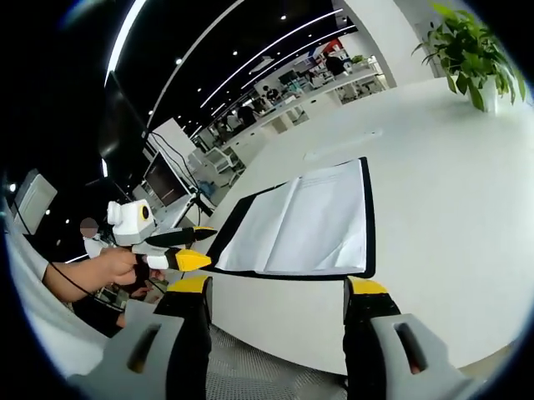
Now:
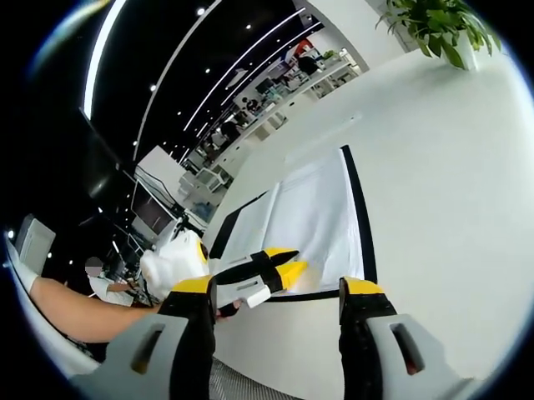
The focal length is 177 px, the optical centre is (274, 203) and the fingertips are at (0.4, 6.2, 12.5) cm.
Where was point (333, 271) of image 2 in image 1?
[345, 259]
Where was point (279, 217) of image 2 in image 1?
[297, 209]
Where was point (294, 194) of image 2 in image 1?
[313, 191]
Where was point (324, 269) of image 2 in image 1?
[338, 256]
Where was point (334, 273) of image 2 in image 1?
[347, 261]
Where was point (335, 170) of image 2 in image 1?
[352, 177]
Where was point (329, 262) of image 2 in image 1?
[344, 251]
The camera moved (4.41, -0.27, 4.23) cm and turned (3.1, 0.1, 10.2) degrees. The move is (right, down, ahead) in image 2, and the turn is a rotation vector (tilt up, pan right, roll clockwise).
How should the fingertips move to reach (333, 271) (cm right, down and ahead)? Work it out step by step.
In image 1: (345, 259)
Lens distortion: too large to triangulate
Estimated depth: about 18.8 cm
Right of the camera: about 6.9 cm
Down from the camera: about 7.9 cm
From the fingertips = (right, down, depth) - fingertips = (6.9, 7.9, 18.8) - (0.4, 6.2, 12.5) = (6.5, 1.7, 6.3) cm
Is that point where the fingertips would close? no
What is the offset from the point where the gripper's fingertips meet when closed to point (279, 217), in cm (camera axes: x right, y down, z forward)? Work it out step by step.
In image 1: (297, 209)
Lens distortion: small
Without the rotation = (297, 209) rotated by (-3.1, -0.1, -10.2) degrees = (298, 214)
Parallax in x = 298 - 279 = 19 px
Pixels from centre = 298 - 274 = 24 px
Depth = (focal length * move right - pixels from centre * move ahead) / parallax = (177 * 4.41 - 24 * 4.23) / 19 = (780.57 - 101.52) / 19 = 679.05 / 19 = 35.7 cm
Right of the camera = (x - centre x) * depth / focal length = (279 - 274) * 35.7 / 177 = 1.0 cm
Down from the camera = (y - centre y) * depth / focal length = (217 - 203) * 35.7 / 177 = 2.8 cm
From the fingertips = (right, down, depth) - fingertips = (1.0, 2.8, 35.7) - (0.4, 6.2, 12.5) = (0.6, -3.4, 23.2) cm
Is that point where the fingertips would close? no
